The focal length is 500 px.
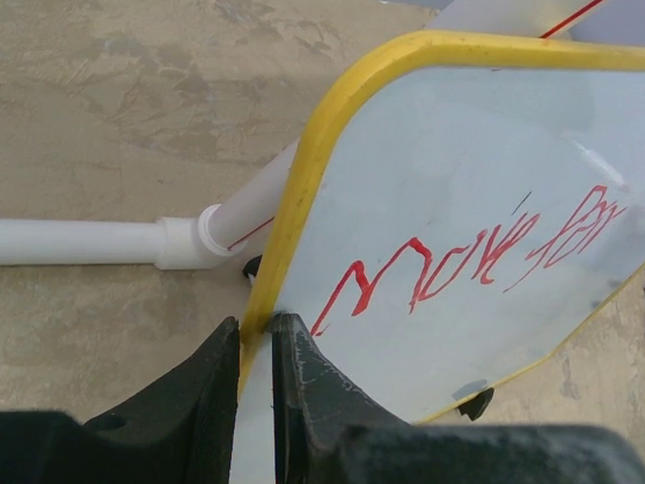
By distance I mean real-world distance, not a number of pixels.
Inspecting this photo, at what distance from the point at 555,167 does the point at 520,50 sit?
2.83 inches

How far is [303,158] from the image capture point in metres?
0.108

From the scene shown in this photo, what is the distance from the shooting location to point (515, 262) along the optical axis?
0.748ft

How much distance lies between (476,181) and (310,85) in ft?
1.060

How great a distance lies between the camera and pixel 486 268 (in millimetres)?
214

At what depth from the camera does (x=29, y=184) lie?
0.289m

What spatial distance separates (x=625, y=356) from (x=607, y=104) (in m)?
0.529

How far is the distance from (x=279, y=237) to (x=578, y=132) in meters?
0.112

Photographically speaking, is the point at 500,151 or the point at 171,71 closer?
the point at 500,151

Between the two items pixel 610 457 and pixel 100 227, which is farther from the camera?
pixel 100 227

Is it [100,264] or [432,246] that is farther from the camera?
[100,264]

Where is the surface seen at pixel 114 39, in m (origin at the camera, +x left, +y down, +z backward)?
(0.153, -0.148, -0.351)

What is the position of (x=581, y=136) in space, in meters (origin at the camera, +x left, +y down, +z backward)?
(-0.087, -0.036, -0.173)

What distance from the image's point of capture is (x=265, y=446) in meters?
0.215

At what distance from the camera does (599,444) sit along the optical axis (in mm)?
35

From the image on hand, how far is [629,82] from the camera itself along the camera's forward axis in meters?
0.164

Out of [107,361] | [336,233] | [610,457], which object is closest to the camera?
[610,457]

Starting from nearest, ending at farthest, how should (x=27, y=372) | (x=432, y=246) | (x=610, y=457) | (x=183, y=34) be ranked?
(x=610, y=457)
(x=432, y=246)
(x=27, y=372)
(x=183, y=34)

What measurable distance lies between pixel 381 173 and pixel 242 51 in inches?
13.15

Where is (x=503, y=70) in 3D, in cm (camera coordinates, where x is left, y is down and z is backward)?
(-4.3, -4.1, -12.2)

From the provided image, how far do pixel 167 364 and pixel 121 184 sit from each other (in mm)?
121

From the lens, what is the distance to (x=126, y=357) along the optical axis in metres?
0.290

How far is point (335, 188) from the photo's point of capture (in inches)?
4.69
